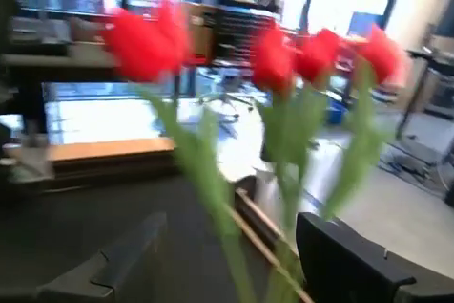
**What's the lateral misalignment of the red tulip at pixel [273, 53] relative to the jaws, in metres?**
0.028 to the right

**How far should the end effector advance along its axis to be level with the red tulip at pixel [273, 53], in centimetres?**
10.8

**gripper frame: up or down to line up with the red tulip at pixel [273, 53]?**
up

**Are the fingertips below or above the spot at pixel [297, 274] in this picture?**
above

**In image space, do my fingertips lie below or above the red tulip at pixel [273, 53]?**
below

